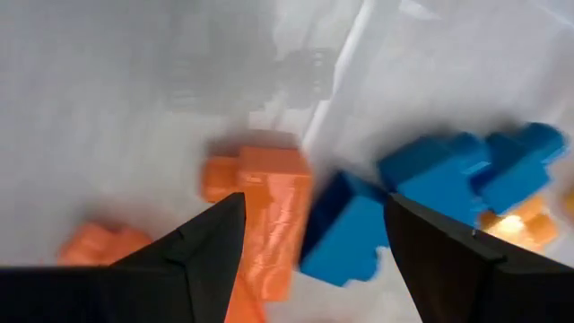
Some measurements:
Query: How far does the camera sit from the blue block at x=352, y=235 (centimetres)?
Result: Approximately 17.5 centimetres.
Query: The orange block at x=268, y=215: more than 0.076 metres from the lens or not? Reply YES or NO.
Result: YES.
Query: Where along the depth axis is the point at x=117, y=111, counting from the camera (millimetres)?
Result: Approximately 156 millimetres.
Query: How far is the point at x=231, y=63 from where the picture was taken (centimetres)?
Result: Approximately 15.4 centimetres.
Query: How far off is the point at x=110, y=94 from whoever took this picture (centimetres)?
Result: Approximately 15.2 centimetres.
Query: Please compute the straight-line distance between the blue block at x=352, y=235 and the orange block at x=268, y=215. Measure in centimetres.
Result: Approximately 5.4 centimetres.
